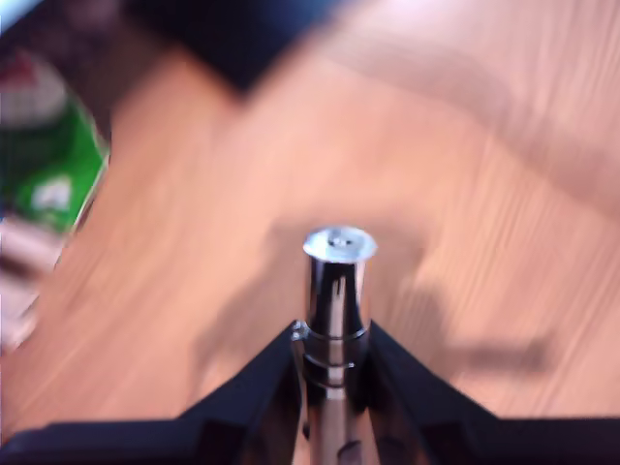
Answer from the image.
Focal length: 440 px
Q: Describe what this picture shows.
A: A shiny silver cylindrical object with a flat round top is held between dark gripper fingers, with a blurry brown surface and some out-of-focus items behind it.
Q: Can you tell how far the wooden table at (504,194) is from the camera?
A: 25.2 cm
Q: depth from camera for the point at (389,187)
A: 27.0 cm
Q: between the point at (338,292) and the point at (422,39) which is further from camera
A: The point at (422,39)
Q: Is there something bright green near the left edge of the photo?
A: Yes, there is.
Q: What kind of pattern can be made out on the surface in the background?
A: It has faint, streaky lines like wood grain.
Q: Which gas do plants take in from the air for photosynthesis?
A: Carbon dioxide
